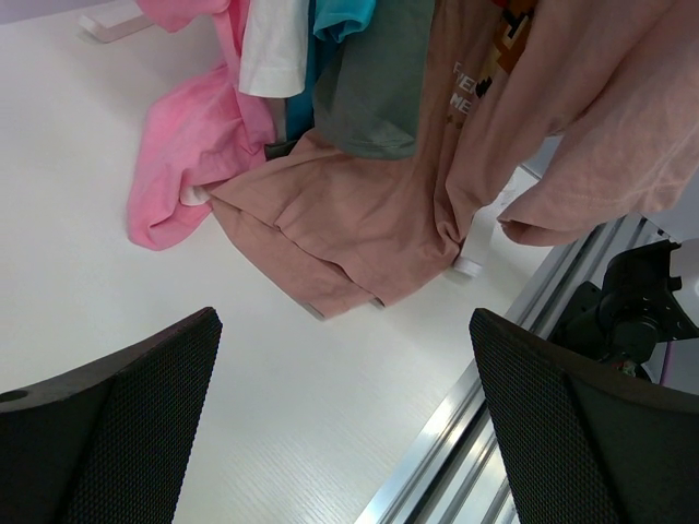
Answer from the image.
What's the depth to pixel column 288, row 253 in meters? 0.456 meters
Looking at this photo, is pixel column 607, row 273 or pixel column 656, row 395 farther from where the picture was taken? Pixel column 607, row 273
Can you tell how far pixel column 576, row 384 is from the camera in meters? 0.084 meters
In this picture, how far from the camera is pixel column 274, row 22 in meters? 0.330 meters
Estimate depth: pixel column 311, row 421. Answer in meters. 0.371 meters
